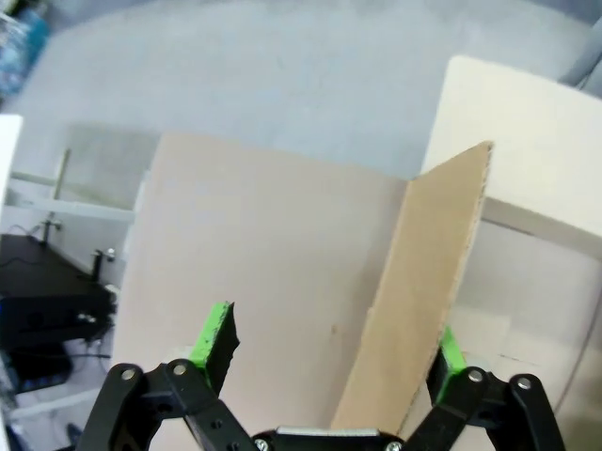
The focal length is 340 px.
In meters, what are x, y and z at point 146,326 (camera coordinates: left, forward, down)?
(0.224, 0.444, 0.138)

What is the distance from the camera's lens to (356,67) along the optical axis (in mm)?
1195

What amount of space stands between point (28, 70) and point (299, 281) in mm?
3385

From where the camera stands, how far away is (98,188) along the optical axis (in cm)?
162.0

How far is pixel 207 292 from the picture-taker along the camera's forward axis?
409 millimetres

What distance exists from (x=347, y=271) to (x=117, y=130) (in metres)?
1.735

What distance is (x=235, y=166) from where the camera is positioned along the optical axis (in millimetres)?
406

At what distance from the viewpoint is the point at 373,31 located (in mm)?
1176

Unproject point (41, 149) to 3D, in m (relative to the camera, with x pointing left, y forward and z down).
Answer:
(1.794, 1.830, -0.557)

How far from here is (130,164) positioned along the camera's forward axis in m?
1.546

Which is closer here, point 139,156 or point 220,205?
point 220,205

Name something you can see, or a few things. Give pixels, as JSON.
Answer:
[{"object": "box", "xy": [428, 283]}]

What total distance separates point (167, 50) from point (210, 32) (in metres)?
0.274

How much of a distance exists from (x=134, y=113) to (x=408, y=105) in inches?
53.31

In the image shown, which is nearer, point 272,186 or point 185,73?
point 272,186

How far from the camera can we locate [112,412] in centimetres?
7.7

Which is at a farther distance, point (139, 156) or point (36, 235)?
point (36, 235)

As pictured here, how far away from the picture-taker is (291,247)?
0.374 m
